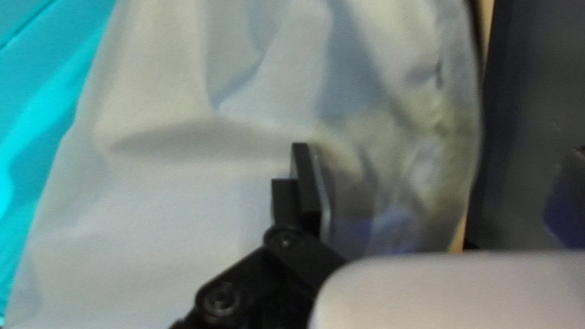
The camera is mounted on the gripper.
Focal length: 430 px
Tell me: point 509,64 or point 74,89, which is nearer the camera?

point 74,89

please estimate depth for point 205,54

17.2 centimeters

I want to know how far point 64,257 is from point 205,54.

10.7 centimeters

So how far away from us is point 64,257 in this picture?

18.1 centimeters

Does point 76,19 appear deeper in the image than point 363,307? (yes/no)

yes

